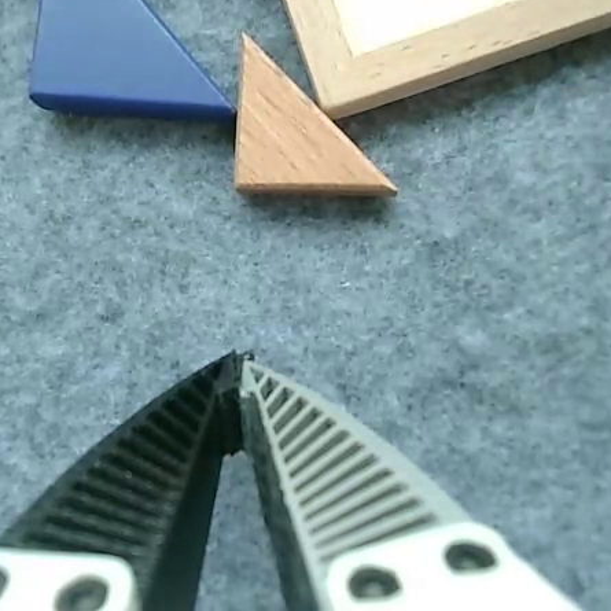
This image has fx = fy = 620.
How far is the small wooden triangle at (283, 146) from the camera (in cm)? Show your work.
True size: about 2.4 cm
Edges: (240, 190), (321, 110)
Apparent size = sqrt((321 - 240)^2 + (190 - 110)^2) = 114 px
Distance from the camera = focal length * true size / apparent size = 620 * 2.4 / 114 = 13.1 cm
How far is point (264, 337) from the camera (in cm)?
13.6
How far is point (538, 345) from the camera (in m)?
0.13
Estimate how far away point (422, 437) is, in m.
0.13
